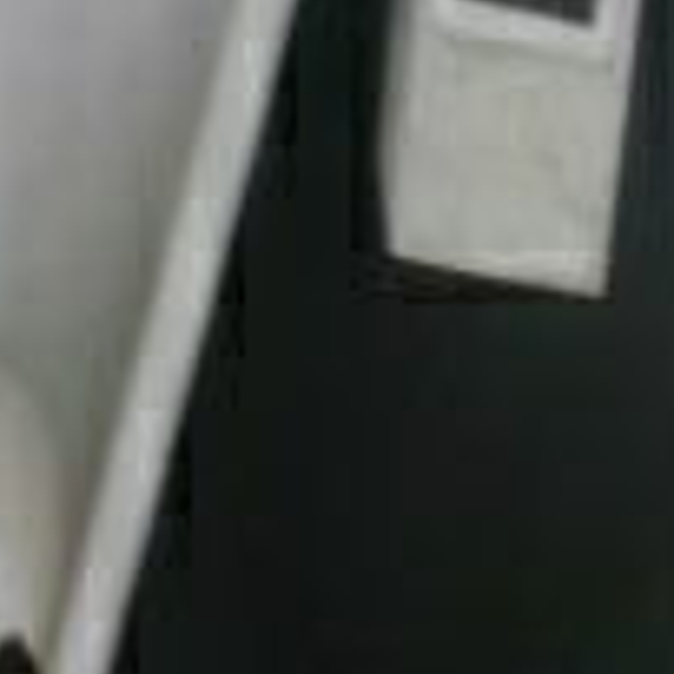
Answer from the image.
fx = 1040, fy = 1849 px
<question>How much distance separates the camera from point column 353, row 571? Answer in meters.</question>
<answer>0.178</answer>
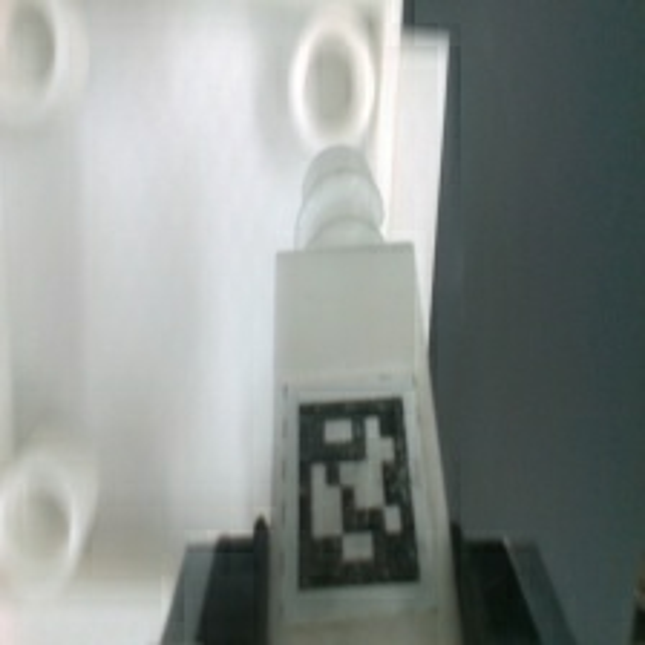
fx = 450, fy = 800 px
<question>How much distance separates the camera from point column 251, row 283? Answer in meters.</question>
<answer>0.207</answer>
